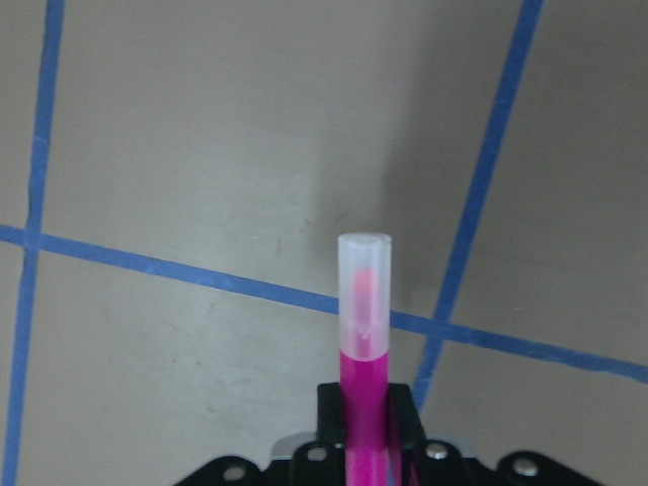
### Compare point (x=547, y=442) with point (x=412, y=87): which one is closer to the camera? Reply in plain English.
Point (x=412, y=87).

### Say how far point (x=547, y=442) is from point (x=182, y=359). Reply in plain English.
It comes to 227 millimeters.

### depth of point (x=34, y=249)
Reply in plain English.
275 millimeters from the camera.

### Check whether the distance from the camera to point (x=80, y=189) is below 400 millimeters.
Yes.

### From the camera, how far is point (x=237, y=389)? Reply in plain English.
It's 288 millimeters away.

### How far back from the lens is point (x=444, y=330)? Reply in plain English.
I'd say 273 millimeters.

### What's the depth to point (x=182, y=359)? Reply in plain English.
Roughly 285 millimeters from the viewpoint.

